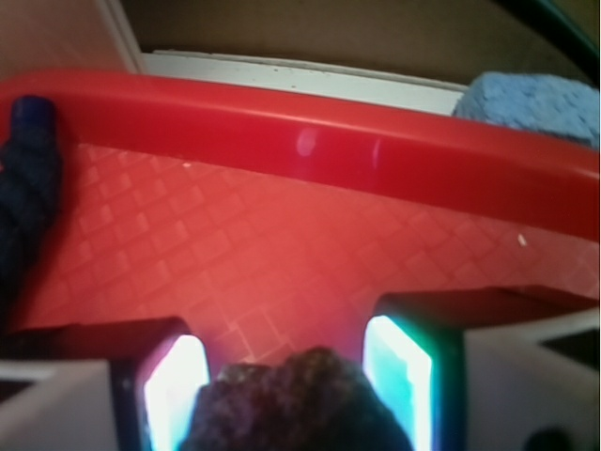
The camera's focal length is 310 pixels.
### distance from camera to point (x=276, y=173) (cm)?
8.8 cm, roughly.

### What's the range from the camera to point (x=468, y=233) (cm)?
Approximately 7.9 cm.

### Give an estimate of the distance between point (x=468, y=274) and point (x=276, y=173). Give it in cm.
That's roughly 5.6 cm.

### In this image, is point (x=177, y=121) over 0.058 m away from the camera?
yes

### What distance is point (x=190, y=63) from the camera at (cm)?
That's 12.5 cm.

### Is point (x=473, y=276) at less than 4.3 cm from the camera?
no

